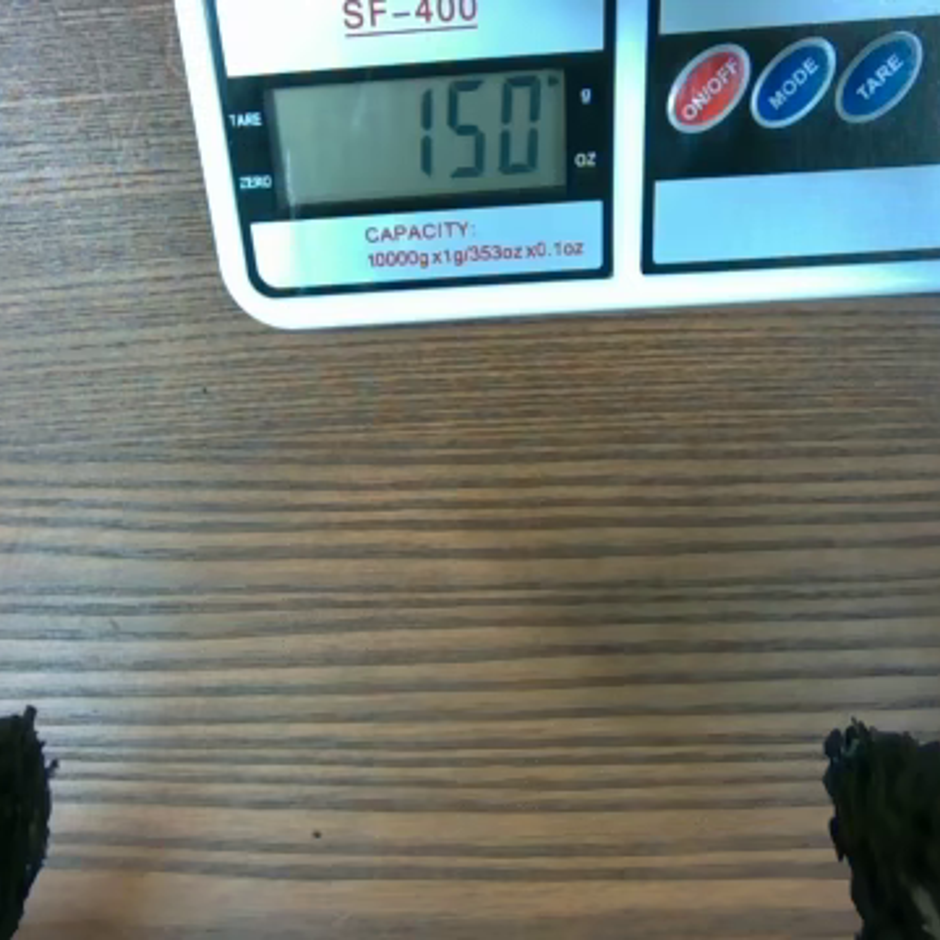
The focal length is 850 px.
up/down in my cam frame to face the display at (x=460, y=134)
Reply in plain English.
Move the hand up.

How much reach is still needed along the approach axis to get level with the display at (x=460, y=134)? Reply in plain English.
Roughly 0.089 meters.

